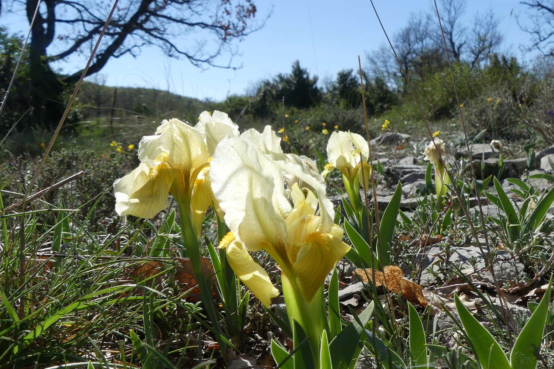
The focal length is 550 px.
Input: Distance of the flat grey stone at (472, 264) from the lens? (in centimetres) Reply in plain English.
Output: The distance from the camera to the flat grey stone at (472, 264) comes out to 52.7 cm.
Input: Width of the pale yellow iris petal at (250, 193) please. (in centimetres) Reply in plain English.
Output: To fit around the pale yellow iris petal at (250, 193), the fingers should spread 3.1 cm.
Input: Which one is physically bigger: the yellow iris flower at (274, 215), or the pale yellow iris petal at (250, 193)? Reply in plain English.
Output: Out of the yellow iris flower at (274, 215) and the pale yellow iris petal at (250, 193), the one that is bigger in person is the yellow iris flower.
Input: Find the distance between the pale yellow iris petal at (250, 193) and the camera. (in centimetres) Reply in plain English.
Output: Looking through the camera, the pale yellow iris petal at (250, 193) is about 25.2 cm away.
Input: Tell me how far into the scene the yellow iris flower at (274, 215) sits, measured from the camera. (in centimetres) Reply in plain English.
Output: The scene depth at the yellow iris flower at (274, 215) is 25.0 cm.
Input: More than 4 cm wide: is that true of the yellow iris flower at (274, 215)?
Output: yes
